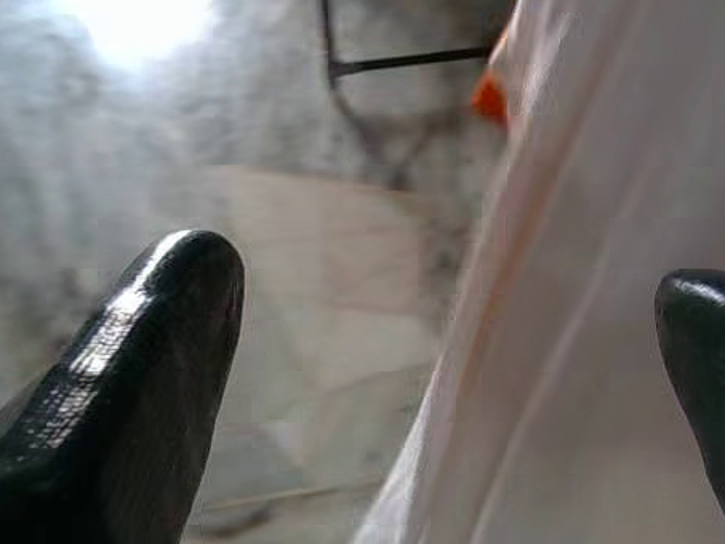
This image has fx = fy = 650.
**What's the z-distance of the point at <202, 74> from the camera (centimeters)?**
103.6 cm

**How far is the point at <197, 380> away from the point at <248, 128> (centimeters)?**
93.7 cm

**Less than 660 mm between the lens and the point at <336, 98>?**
no

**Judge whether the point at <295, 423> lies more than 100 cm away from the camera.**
no

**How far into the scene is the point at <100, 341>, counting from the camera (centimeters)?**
6.9 cm

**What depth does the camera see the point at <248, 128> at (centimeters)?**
97.7 cm

